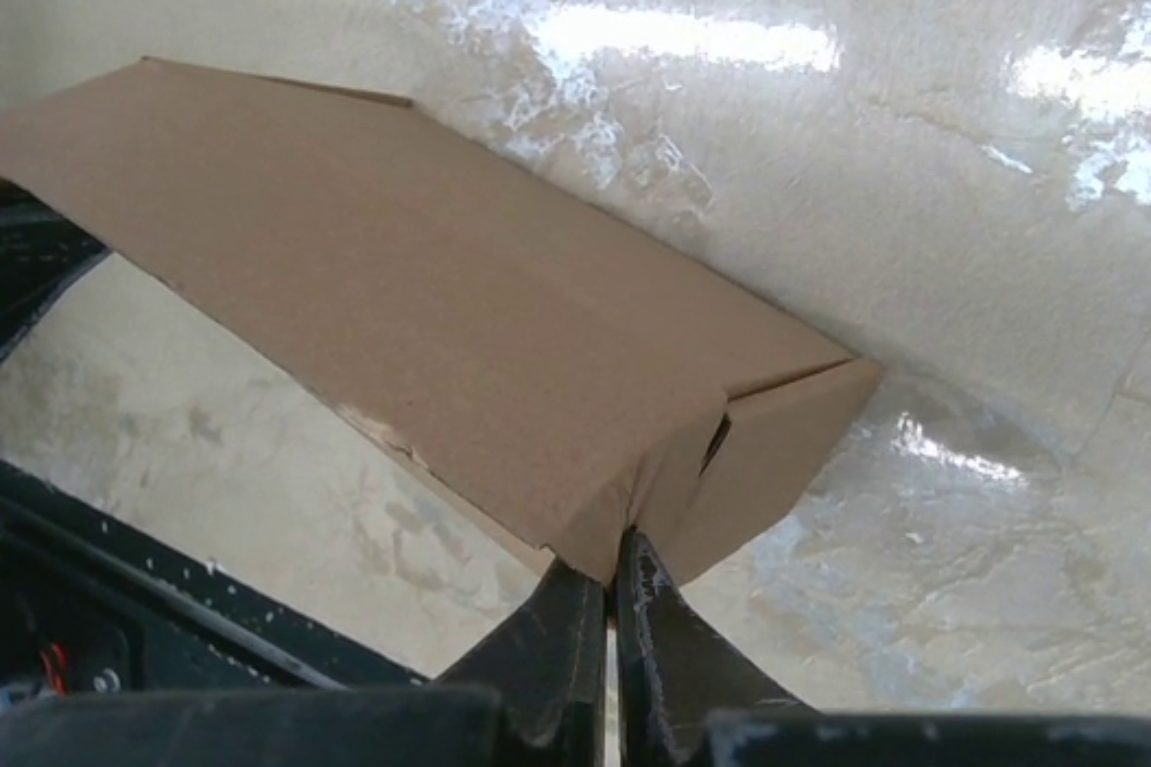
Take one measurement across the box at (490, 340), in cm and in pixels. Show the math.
True size ≈ 20.2 cm
Edge pixels: (60, 92), (785, 510)
Size in the image = sqrt((785 - 60)^2 + (510 - 92)^2) = 837 px
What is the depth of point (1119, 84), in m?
0.193
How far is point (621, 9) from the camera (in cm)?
24.6
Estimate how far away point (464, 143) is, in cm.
27.2
